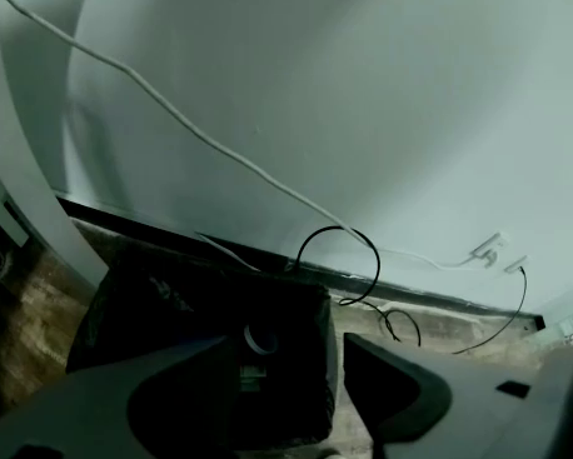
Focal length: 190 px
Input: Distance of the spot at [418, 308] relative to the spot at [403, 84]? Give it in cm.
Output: approximately 75.2 centimetres
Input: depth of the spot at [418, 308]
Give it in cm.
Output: approximately 61.1 centimetres
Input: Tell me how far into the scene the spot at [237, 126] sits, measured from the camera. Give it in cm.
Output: approximately 24.5 centimetres
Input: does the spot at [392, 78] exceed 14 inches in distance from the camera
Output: no
